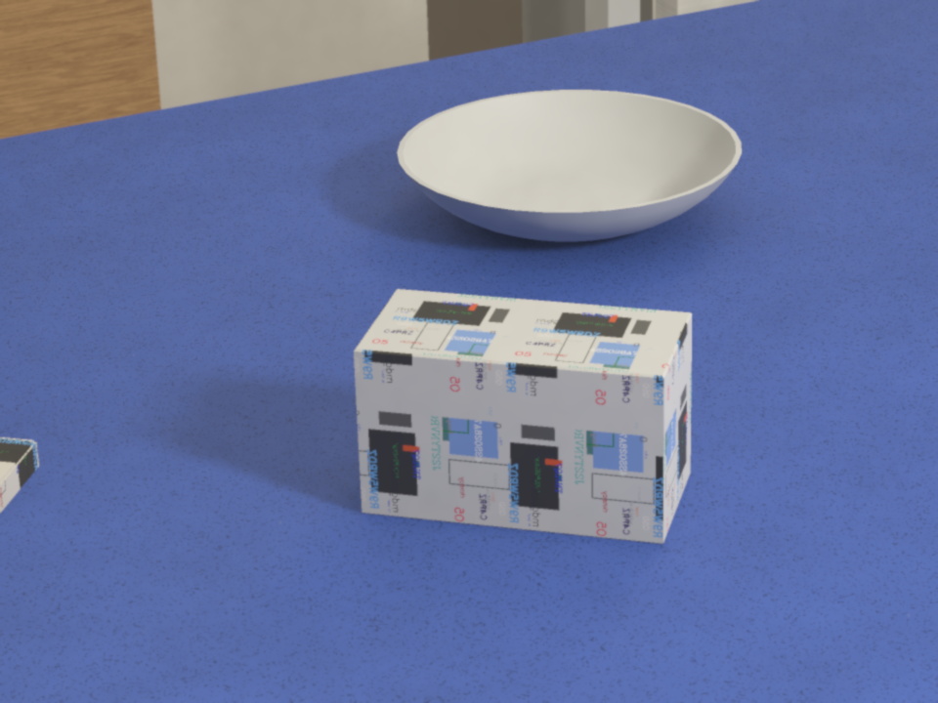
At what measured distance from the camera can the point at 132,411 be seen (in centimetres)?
116.5

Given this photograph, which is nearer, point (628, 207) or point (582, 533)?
point (582, 533)

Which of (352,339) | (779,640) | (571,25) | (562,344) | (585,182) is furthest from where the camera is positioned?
(571,25)

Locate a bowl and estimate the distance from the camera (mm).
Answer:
(570, 162), 1416 mm

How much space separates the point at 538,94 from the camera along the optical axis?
1.433 metres

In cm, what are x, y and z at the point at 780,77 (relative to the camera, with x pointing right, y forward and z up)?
(19.0, 155.3, 16.7)

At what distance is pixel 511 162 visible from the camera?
1413 mm

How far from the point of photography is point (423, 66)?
159.0 centimetres

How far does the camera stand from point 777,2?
168.8cm

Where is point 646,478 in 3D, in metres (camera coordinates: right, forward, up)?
(0.072, 1.029, -0.051)

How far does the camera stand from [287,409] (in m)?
1.162

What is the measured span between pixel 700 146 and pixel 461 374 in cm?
39.7

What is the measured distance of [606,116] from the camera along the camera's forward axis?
142.8cm

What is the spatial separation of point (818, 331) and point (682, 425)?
182 mm

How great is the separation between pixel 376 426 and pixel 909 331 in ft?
0.993

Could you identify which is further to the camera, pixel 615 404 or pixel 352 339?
pixel 352 339

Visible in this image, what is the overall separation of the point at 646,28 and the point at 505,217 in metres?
0.399

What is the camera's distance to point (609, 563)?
1028mm
